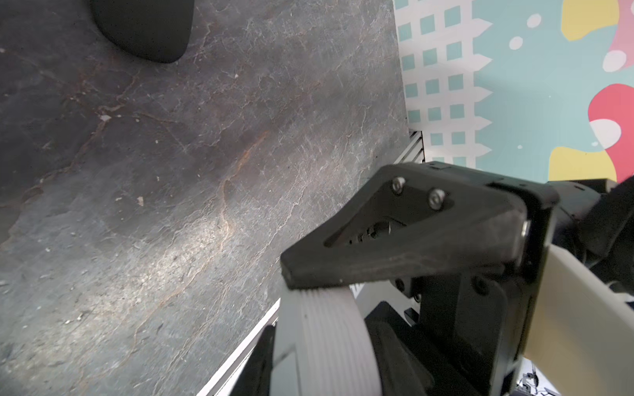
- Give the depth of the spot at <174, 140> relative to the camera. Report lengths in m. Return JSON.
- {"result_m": 0.204}
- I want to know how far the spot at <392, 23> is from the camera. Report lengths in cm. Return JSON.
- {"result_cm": 50.1}
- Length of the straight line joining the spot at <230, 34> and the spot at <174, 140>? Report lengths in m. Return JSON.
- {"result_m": 0.106}
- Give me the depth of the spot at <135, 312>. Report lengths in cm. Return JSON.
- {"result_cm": 18.9}
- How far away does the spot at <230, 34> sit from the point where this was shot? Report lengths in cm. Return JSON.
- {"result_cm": 23.5}
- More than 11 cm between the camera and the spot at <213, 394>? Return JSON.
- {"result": true}
